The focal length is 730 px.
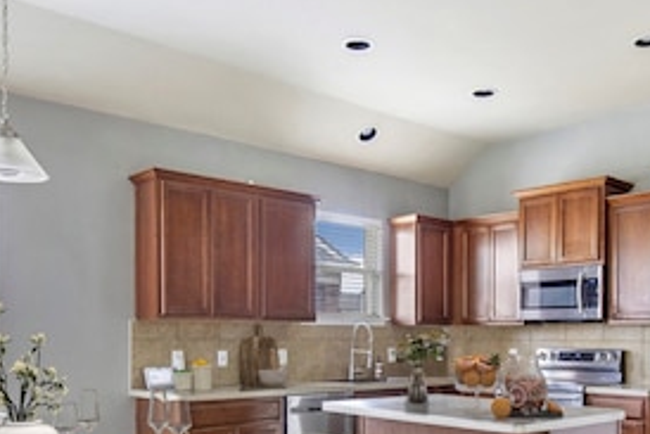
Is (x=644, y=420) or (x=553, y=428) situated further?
(x=644, y=420)

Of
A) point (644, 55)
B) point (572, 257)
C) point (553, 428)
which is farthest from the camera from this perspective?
point (572, 257)

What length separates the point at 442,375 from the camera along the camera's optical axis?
681 centimetres

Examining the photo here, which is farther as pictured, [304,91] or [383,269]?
[383,269]

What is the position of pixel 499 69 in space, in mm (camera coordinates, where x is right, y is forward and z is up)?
(1189, 5063, 968)

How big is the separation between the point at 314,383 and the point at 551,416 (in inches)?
115

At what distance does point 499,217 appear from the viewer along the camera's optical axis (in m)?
6.52

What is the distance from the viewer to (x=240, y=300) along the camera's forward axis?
17.3 ft

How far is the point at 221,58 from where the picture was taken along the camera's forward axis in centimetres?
486

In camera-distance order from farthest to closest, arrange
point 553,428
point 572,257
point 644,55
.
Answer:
point 572,257 > point 644,55 > point 553,428

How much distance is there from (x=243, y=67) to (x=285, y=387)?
231cm

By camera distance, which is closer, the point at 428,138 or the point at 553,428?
the point at 553,428

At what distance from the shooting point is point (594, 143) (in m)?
6.18

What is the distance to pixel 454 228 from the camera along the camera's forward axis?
6.86 metres

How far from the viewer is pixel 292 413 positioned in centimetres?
510

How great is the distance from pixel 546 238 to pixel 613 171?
0.76m

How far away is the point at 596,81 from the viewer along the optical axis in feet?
17.4

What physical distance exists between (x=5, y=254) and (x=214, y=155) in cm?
175

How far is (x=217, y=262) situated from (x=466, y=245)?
2.64 m

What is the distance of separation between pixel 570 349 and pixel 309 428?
2312mm

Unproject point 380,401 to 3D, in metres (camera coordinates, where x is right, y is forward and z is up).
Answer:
(0.33, 4.09, -1.08)

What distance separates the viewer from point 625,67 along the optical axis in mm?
5014

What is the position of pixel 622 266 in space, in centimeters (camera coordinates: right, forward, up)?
(230, 549, -39)
